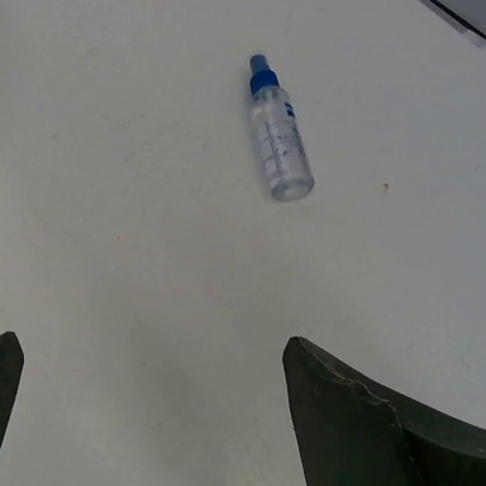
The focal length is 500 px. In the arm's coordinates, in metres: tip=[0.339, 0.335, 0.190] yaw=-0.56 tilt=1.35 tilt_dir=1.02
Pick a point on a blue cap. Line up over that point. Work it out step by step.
Blue cap: at (263, 77)
Spot straight below the gripper: (164, 444)
Error right in the image ≈ 0.074 m
Error up in the image ≈ 0.272 m
Image right, in the arm's axes = (cos(yaw), sin(yaw)) = (cos(-0.56), sin(-0.56)) = (0.847, -0.531)
Image up, in the arm's axes = (-sin(yaw), cos(yaw)) = (0.531, 0.847)
Move = error right · image right + error up · image up = 0.074 · (0.847, -0.531) + 0.272 · (0.531, 0.847) = (0.207, 0.191) m
Goal = tip + move = (0.339, 0.335) + (0.207, 0.191) = (0.546, 0.526) m
Length of the move = √(0.207² + 0.191²) = 0.282 m
Lined up to begin with (within 0.02 m)? 0.282 ≥ 0.02, so no
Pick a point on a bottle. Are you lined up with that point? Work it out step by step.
Bottle: at (289, 175)
Spot straight below the gripper: (164, 444)
Error right in the image ≈ 0.085 m
Error up in the image ≈ 0.176 m
Image right, in the arm's axes = (cos(yaw), sin(yaw)) = (cos(-0.56), sin(-0.56)) = (0.847, -0.531)
Image up, in the arm's axes = (-sin(yaw), cos(yaw)) = (0.531, 0.847)
Move = error right · image right + error up · image up = 0.085 · (0.847, -0.531) + 0.176 · (0.531, 0.847) = (0.165, 0.104) m
Goal = tip + move = (0.339, 0.335) + (0.165, 0.104) = (0.504, 0.439) m
Length of the move = √(0.165² + 0.104²) = 0.195 m
Lined up (within 0.02 m)? 0.195 ≥ 0.02, so no
